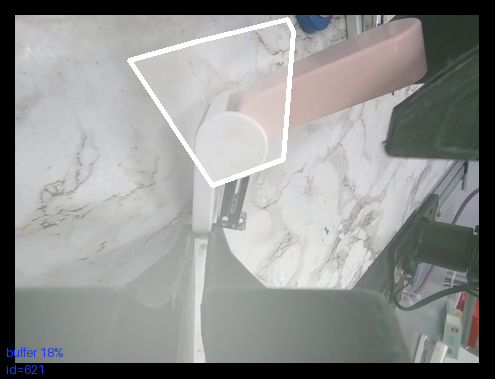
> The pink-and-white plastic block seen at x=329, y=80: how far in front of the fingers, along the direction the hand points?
0.006 meters.
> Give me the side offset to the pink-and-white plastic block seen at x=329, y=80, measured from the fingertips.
Right by 0.041 meters.
